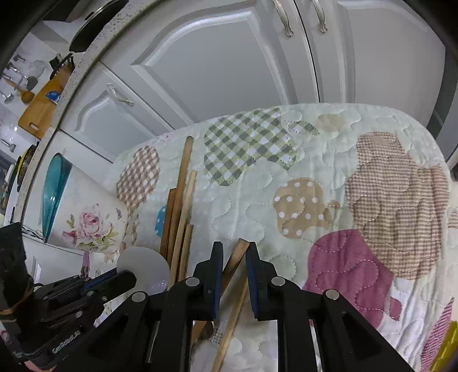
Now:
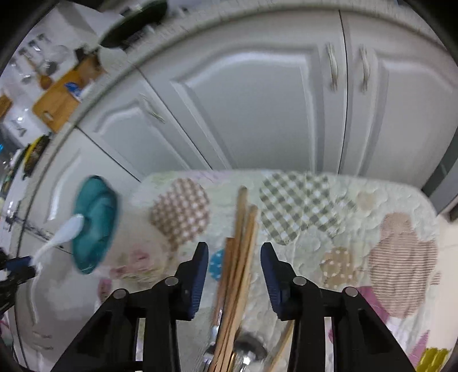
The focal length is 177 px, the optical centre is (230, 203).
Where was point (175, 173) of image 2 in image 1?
[138, 145]
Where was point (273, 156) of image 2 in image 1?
hidden
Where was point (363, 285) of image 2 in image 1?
[343, 228]
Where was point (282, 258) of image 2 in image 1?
[225, 201]
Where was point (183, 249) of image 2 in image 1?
[137, 212]
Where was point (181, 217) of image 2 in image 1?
[137, 182]
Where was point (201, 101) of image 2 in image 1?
[162, 76]
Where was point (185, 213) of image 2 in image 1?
[141, 178]
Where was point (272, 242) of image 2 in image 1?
[214, 185]
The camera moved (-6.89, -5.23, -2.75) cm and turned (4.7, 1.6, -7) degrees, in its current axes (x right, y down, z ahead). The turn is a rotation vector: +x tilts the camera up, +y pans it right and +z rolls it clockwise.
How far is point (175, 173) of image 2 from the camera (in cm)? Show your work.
Match in image 1: (138, 145)
Lens distortion: too large to triangulate
Depth by eye: about 32.8 cm
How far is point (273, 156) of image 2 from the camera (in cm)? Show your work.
Match in image 1: hidden, so can't triangulate
Depth by eye: about 50.7 cm
